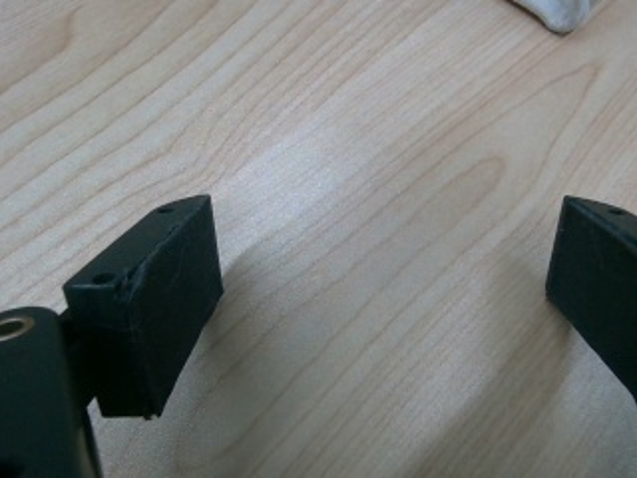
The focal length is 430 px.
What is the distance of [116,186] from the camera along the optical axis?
0.13 meters

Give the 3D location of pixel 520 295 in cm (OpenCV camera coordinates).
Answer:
(5.2, 1.5, 10.7)

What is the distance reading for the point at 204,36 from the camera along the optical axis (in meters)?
0.15

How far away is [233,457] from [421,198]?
80 millimetres

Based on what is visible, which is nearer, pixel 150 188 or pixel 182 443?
pixel 182 443

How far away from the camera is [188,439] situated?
100mm

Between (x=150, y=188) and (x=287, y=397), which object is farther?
(x=150, y=188)

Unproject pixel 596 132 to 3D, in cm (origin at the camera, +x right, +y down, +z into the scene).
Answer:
(8.5, -3.3, 12.4)

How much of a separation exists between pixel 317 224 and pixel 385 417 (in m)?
0.05

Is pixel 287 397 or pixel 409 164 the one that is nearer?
pixel 287 397

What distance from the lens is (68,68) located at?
145mm

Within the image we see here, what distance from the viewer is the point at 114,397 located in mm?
73

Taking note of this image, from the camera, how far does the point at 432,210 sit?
118 millimetres

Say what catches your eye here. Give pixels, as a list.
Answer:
- bag [554, 8]

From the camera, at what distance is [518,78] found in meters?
0.13

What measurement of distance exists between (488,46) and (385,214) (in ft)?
0.24

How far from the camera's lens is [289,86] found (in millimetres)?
137

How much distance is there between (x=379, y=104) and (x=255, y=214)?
51mm
